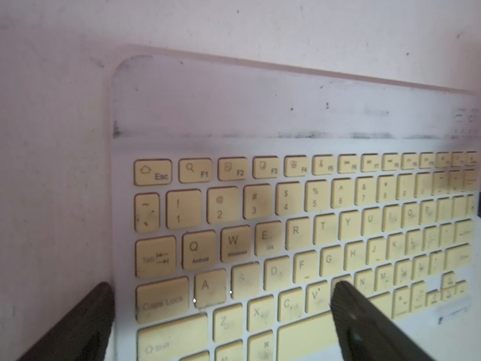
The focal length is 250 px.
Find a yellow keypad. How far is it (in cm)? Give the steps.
Location: (232, 165)
Edges: (217, 169), (248, 169)
Size in the image = 248 - 217 = 31 px
Actual size ≈ 1.4 cm
Depth = focal length * actual size / size in the image = 250 * 1.4 / 31 = 11.3 cm
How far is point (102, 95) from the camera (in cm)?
9.0
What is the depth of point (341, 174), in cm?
13.3
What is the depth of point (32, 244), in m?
0.086
